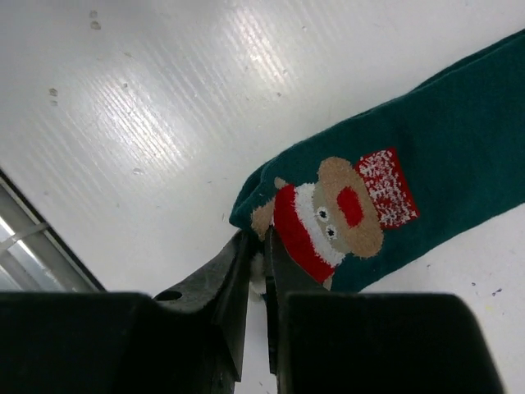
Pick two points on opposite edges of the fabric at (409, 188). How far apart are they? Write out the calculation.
Real size ≈ 8.1 cm
Edges: (369, 110), (437, 244)
Size in the image = √((437 − 369)² + (244 − 110)²) = 150 px
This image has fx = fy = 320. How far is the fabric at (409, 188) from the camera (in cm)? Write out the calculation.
Depth = focal length × real size ÷ size in the image = 320 × 8.1 ÷ 150 = 17.3 cm
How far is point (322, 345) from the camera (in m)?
0.032
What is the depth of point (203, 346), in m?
0.065
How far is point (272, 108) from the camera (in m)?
0.163
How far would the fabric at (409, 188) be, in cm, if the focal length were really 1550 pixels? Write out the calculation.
Depth = focal length × real size ÷ size in the image = 1550 × 8.1 ÷ 150 = 83.7 cm
